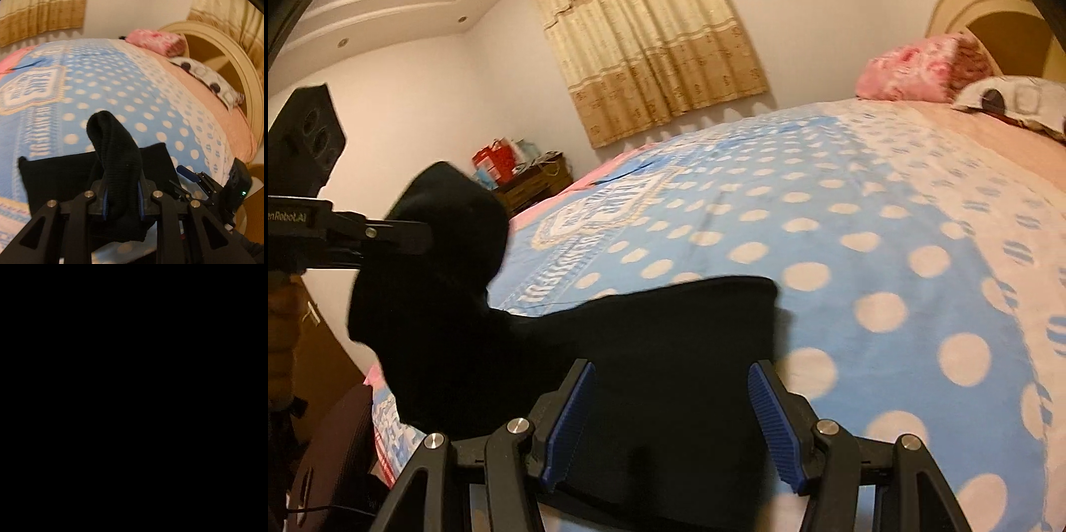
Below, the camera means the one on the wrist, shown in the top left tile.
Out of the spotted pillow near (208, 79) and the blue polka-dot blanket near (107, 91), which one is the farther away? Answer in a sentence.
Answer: The spotted pillow, it's more distant.
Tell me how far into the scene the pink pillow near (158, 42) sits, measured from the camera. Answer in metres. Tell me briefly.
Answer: 0.921 meters from the camera.
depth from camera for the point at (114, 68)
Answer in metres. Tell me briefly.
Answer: 0.521 meters, roughly.
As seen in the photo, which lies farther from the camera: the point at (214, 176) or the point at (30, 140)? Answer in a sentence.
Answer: The point at (214, 176), it's more distant.
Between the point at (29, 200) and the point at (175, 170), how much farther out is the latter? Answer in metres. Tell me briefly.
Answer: Around 0.115 meters, I think.
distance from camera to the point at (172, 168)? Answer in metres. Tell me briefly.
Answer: Close to 0.258 meters.
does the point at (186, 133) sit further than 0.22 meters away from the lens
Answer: yes
